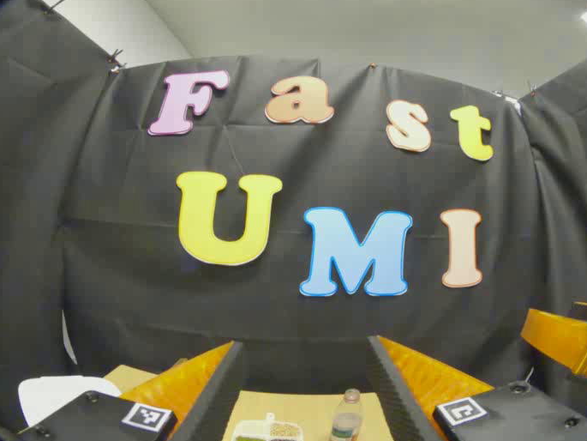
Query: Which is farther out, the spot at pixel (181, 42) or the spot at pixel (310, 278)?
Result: The spot at pixel (181, 42).
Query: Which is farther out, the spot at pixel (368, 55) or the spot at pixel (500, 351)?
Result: The spot at pixel (368, 55).
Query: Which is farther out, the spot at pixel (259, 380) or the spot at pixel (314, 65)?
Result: The spot at pixel (314, 65).
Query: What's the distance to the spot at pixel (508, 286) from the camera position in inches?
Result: 30.4in.
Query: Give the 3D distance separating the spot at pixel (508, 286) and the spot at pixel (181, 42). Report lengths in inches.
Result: 130.3in.
